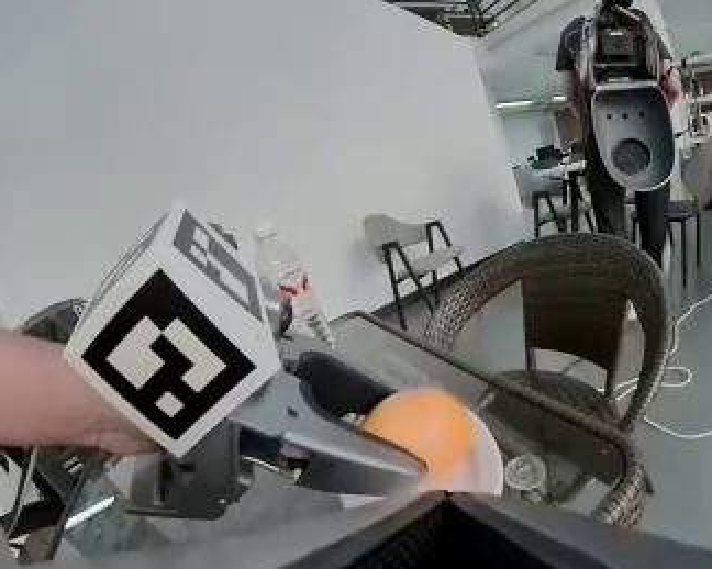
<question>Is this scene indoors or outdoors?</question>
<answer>Indoors</answer>
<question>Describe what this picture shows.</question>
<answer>A gripper with a black-and-white marker cube holds a round orange object by a white dish on a glass-topped table, with chairs and a standing person beyond.</answer>
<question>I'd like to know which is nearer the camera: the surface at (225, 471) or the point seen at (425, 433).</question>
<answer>the surface at (225, 471)</answer>
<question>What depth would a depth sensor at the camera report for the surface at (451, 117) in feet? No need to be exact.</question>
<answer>8 ft</answer>
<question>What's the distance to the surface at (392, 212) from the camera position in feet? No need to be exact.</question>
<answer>8 ft</answer>
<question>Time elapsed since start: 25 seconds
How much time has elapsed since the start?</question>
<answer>25 seconds have elapsed since the start.</answer>
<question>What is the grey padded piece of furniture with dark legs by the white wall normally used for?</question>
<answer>Sitting on</answer>
